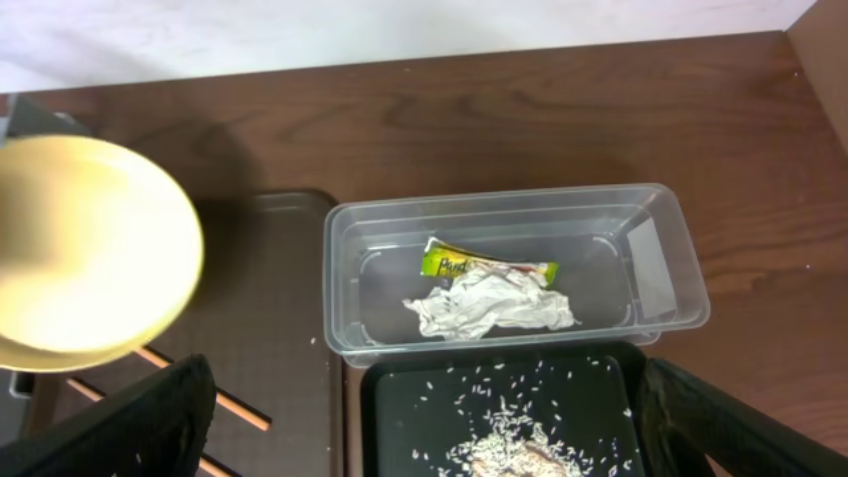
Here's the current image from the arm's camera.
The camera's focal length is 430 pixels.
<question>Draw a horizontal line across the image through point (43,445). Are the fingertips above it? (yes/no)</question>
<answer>yes</answer>
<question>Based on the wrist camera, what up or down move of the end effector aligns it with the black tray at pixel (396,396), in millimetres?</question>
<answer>down by 248 mm</answer>
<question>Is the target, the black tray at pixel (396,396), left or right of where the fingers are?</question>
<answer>left</answer>
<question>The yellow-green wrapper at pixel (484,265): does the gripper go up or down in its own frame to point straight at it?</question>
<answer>down</answer>
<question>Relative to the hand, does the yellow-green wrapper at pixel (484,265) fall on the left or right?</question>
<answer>right</answer>
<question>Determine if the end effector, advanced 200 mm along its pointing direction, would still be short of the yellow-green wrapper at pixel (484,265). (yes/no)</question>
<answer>yes</answer>
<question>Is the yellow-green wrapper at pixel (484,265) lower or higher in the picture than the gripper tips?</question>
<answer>higher</answer>
